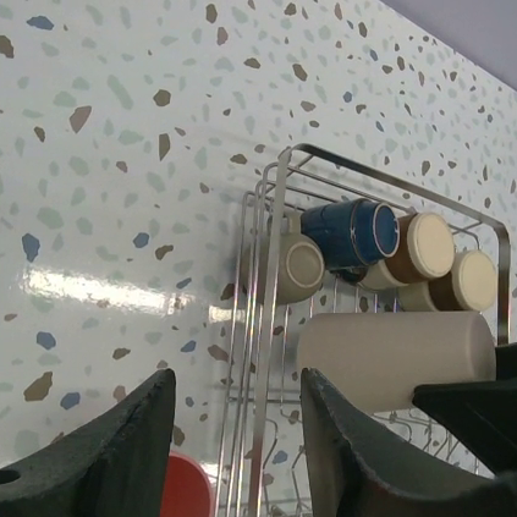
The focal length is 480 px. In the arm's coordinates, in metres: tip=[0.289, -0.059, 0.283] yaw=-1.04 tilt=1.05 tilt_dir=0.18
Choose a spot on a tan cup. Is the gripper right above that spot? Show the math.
Tan cup: pixel (424, 253)
Spot straight below the gripper: (73, 359)
Error right in the picture ≈ 0.288 m
Error up in the picture ≈ 0.099 m
Picture right, in the arm's axes = (cos(yaw), sin(yaw)) = (cos(-1.04), sin(-1.04)) = (0.506, -0.862)
Picture up, in the arm's axes = (-sin(yaw), cos(yaw)) = (0.862, 0.506)
Move = error right × picture right + error up × picture up = 0.288 × (0.506, -0.862) + 0.099 × (0.862, 0.506) = (0.231, -0.198) m
Goal = tip + move = (0.289, -0.059) + (0.231, -0.198) = (0.520, -0.257) m
Distance to move = √(0.231² + (-0.198)²) = 0.304 m
Lined up (within 0.02 m)? 0.304 ≥ 0.02, so no
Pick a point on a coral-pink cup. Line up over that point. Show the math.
Coral-pink cup: pixel (188, 495)
Spot straight below the gripper: (73, 359)
Error right in the picture ≈ 0.065 m
Error up in the picture ≈ -0.094 m
Picture right, in the arm's axes = (cos(yaw), sin(yaw)) = (cos(-1.04), sin(-1.04)) = (0.506, -0.862)
Picture up, in the arm's axes = (-sin(yaw), cos(yaw)) = (0.862, 0.506)
Move = error right × picture right + error up × picture up = 0.065 × (0.506, -0.862) + (-0.094) × (0.862, 0.506) = (-0.048, -0.104) m
Goal = tip + move = (0.289, -0.059) + (-0.048, -0.104) = (0.241, -0.163) m
Distance to move = √((-0.048)² + (-0.104)²) = 0.115 m
Lined up before moving (within 0.02 m)? 0.115 ≥ 0.02, so no
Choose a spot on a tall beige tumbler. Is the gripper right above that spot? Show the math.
Tall beige tumbler: pixel (375, 357)
Spot straight below the gripper: (73, 359)
Error right in the picture ≈ 0.173 m
Error up in the picture ≈ 0.003 m
Picture right, in the arm's axes = (cos(yaw), sin(yaw)) = (cos(-1.04), sin(-1.04)) = (0.506, -0.862)
Picture up, in the arm's axes = (-sin(yaw), cos(yaw)) = (0.862, 0.506)
Move = error right × picture right + error up × picture up = 0.173 × (0.506, -0.862) + 0.003 × (0.862, 0.506) = (0.090, -0.148) m
Goal = tip + move = (0.289, -0.059) + (0.090, -0.148) = (0.379, -0.207) m
Distance to move = √(0.090² + (-0.148)²) = 0.173 m
Lined up (within 0.02 m)? 0.173 ≥ 0.02, so no
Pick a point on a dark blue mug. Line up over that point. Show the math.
Dark blue mug: pixel (353, 232)
Spot straight below the gripper: (73, 359)
Error right in the picture ≈ 0.211 m
Error up in the picture ≈ 0.111 m
Picture right, in the arm's axes = (cos(yaw), sin(yaw)) = (cos(-1.04), sin(-1.04)) = (0.506, -0.862)
Picture up, in the arm's axes = (-sin(yaw), cos(yaw)) = (0.862, 0.506)
Move = error right × picture right + error up × picture up = 0.211 × (0.506, -0.862) + 0.111 × (0.862, 0.506) = (0.202, -0.126) m
Goal = tip + move = (0.289, -0.059) + (0.202, -0.126) = (0.491, -0.185) m
Distance to move = √(0.202² + (-0.126)²) = 0.238 m
Lined up before moving (within 0.02 m)? 0.238 ≥ 0.02, so no
